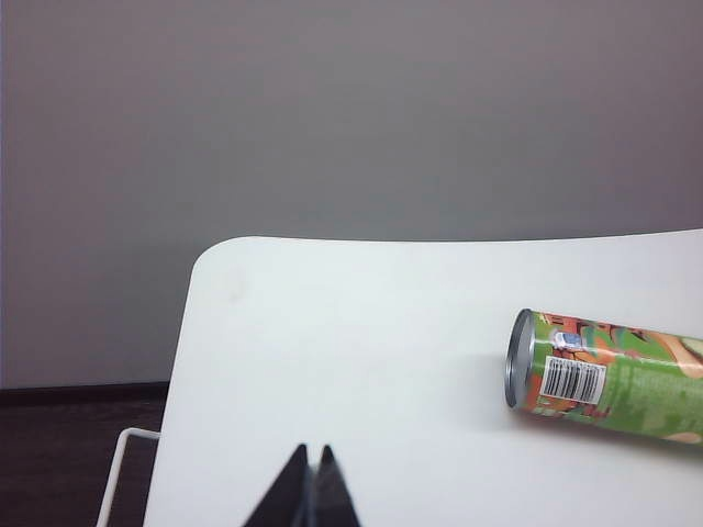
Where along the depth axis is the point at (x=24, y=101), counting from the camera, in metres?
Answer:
0.657 m
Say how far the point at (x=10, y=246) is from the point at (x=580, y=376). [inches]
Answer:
33.9 in
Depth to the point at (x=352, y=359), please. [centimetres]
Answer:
36.8 cm
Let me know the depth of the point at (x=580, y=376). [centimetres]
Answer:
29.4 cm
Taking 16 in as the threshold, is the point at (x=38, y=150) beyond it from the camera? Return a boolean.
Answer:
true
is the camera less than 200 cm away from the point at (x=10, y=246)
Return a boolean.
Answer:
true
